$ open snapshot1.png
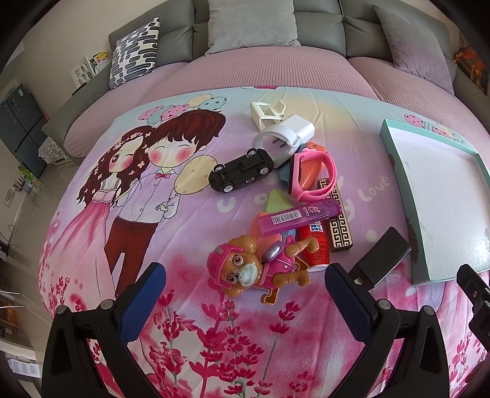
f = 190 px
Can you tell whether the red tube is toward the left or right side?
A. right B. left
A.
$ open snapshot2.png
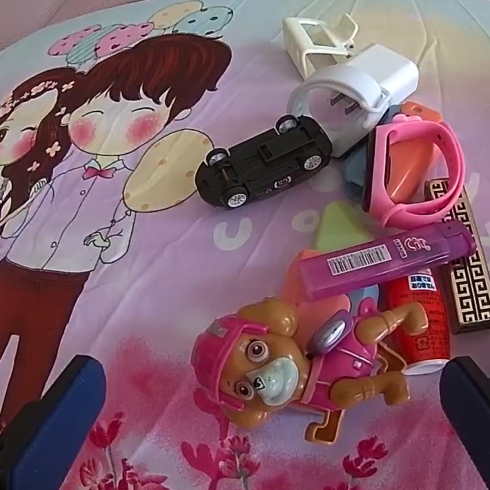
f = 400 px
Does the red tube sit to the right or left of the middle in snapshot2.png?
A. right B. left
A.
